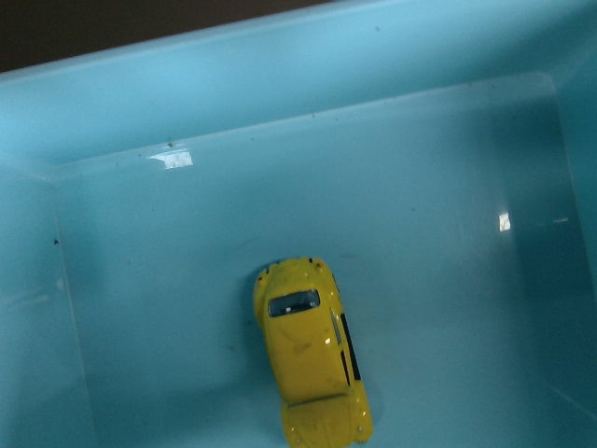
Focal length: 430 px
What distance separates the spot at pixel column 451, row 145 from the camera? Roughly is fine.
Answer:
25 centimetres or so.
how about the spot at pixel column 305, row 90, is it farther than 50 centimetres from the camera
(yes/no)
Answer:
No.
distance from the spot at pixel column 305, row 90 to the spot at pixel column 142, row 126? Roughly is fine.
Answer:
I'd say 9 centimetres.
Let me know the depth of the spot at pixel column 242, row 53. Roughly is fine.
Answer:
The camera is 18 centimetres from the spot at pixel column 242, row 53.
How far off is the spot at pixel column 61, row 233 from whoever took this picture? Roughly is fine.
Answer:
Looks like 26 centimetres.
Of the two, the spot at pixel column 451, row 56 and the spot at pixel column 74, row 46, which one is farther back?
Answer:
The spot at pixel column 74, row 46 is the more distant one.
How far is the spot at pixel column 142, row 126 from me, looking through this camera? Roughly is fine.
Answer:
Maybe 23 centimetres.
